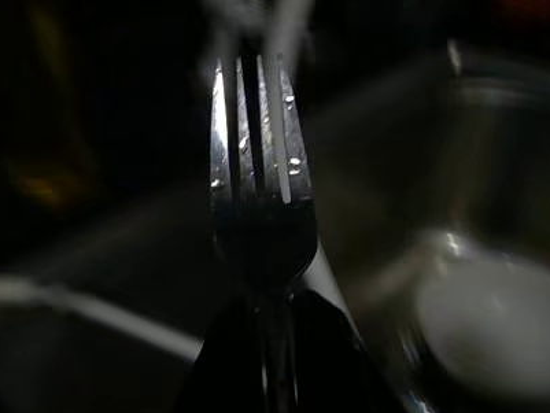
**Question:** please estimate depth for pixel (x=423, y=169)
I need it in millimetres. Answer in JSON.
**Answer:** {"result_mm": 497}

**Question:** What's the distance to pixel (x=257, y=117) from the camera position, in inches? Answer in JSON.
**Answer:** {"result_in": 5.2}

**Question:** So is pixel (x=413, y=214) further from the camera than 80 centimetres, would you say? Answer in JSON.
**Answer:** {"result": false}

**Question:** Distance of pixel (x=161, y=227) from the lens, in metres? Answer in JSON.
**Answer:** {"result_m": 0.301}

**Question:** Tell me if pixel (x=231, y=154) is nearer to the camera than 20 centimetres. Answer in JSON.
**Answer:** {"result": true}

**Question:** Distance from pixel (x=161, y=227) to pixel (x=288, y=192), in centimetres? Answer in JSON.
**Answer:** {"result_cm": 19.1}

